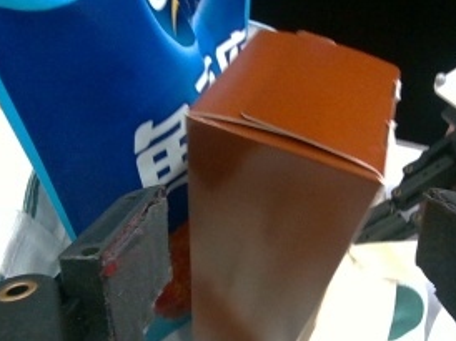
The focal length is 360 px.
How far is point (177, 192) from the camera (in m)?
0.15
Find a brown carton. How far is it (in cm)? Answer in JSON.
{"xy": [260, 143], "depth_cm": 9.4}
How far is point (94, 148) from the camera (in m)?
0.11
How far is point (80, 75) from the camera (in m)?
0.09
